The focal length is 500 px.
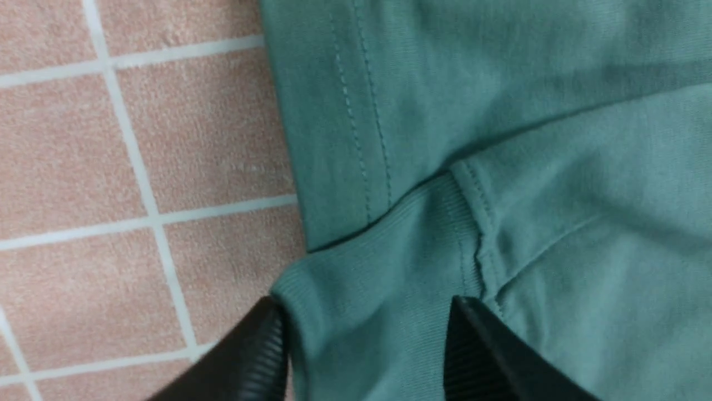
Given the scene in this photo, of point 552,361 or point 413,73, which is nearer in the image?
point 413,73

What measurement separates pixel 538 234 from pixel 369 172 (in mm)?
49

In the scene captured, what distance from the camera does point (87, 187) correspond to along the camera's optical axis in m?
0.127

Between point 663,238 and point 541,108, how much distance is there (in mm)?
51

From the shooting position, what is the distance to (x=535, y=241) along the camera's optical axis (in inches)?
5.28

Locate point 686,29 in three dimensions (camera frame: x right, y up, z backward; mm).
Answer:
(79, 43, -122)

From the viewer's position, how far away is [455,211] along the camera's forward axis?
0.128 meters

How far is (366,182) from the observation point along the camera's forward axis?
0.123m

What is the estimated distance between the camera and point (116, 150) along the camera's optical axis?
0.125 metres

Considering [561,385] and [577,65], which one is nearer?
[561,385]

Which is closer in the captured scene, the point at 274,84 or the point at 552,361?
the point at 274,84

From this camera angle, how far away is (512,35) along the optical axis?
119 mm

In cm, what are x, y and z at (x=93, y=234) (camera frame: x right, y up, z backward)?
(-6.9, -0.7, -13.1)

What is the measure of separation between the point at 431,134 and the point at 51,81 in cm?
9.1

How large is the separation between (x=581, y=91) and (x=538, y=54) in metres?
0.015

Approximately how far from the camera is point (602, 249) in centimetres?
13.6

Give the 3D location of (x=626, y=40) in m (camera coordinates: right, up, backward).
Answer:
(0.064, 0.040, -0.121)

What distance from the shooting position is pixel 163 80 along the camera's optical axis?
0.394 ft

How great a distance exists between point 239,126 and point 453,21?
0.186 ft

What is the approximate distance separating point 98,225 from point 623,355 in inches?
5.92

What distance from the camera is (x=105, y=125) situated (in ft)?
0.402

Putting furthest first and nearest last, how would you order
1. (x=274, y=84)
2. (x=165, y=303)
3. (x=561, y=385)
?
(x=165, y=303) > (x=274, y=84) > (x=561, y=385)

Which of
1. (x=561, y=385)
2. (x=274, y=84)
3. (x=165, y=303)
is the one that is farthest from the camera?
(x=165, y=303)
